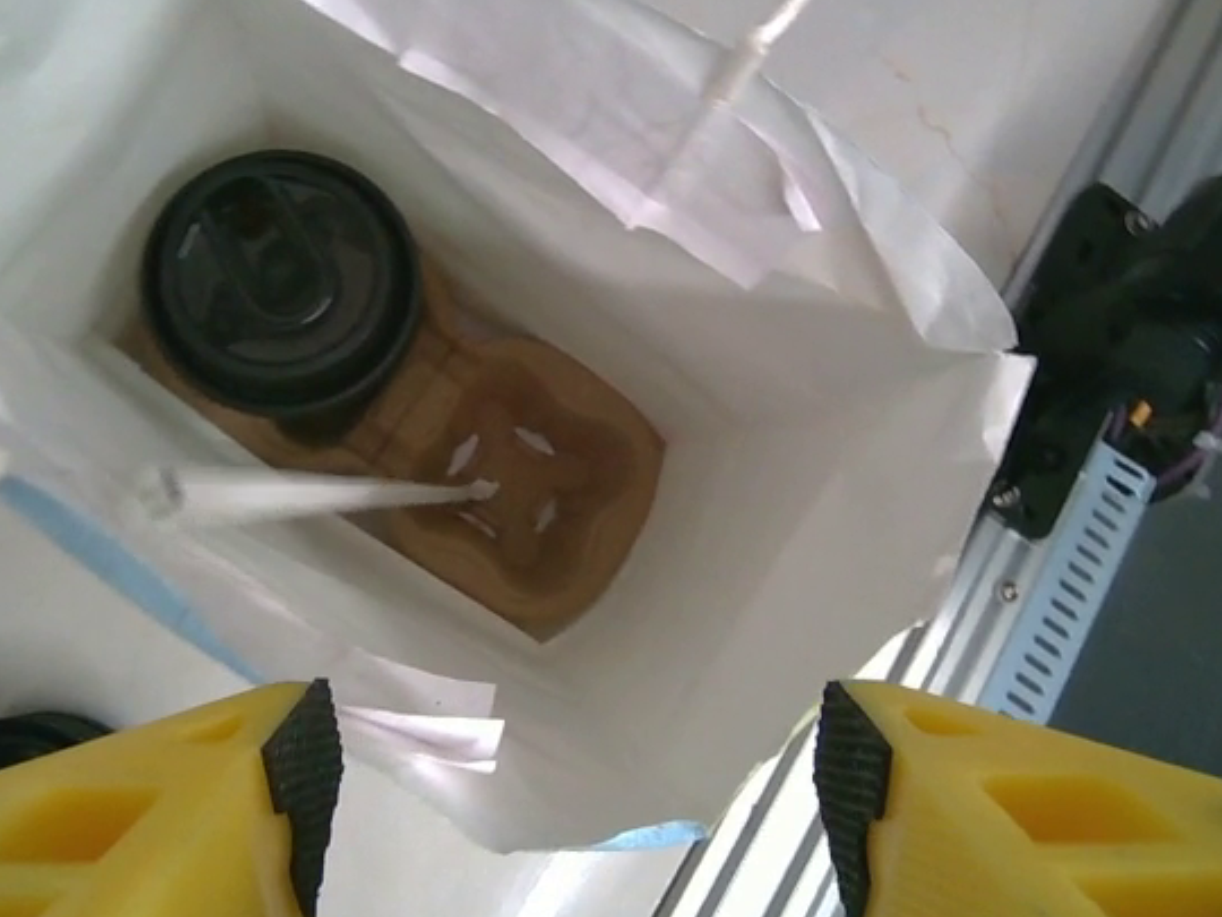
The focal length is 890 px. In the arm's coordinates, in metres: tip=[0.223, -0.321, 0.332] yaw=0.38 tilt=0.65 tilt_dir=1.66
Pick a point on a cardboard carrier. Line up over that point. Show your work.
Cardboard carrier: at (539, 474)
Spot straight below the gripper: (431, 597)
Gap right in the picture: about 0.052 m
Gap up in the picture: about 0.051 m
Picture right, in the arm's axes = (cos(yaw), sin(yaw)) = (cos(0.38), sin(0.38)) = (0.929, 0.371)
Picture up, in the arm's axes = (-sin(yaw), cos(yaw)) = (-0.371, 0.929)
Move = gap right * picture right + gap up * picture up = 0.052 * (0.929, 0.371) + 0.051 * (-0.371, 0.929) = (0.029, 0.067) m
Target = tip + move = (0.223, -0.321) + (0.029, 0.067) = (0.252, -0.254) m
Distance to move = sqrt(0.029^2 + 0.067^2) = 0.073 m
Lined up before moving (within 0.02 m)? 0.073 >= 0.02, so no
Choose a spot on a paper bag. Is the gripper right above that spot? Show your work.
Paper bag: at (741, 420)
Spot straight below the gripper: (431, 597)
Gap right in the picture: about 0.100 m
Gap up in the picture: about 0.060 m
Picture right, in the arm's axes = (cos(yaw), sin(yaw)) = (cos(0.38), sin(0.38)) = (0.929, 0.371)
Picture up, in the arm's axes = (-sin(yaw), cos(yaw)) = (-0.371, 0.929)
Move = gap right * picture right + gap up * picture up = 0.100 * (0.929, 0.371) + 0.060 * (-0.371, 0.929) = (0.071, 0.093) m
Target = tip + move = (0.223, -0.321) + (0.071, 0.093) = (0.294, -0.228) m
Distance to move = sqrt(0.071^2 + 0.093^2) = 0.117 m
Lined up (within 0.02 m)? 0.117 >= 0.02, so no
